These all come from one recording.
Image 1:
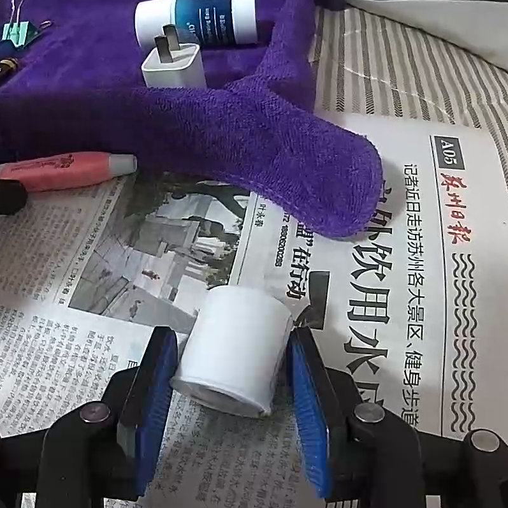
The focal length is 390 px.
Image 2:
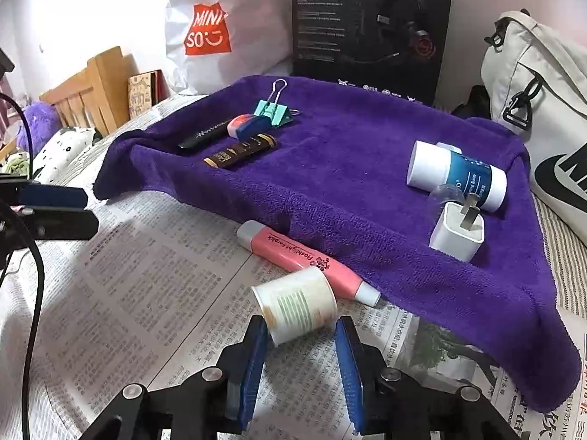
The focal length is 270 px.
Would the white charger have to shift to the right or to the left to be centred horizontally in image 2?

left

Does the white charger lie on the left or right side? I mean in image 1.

left

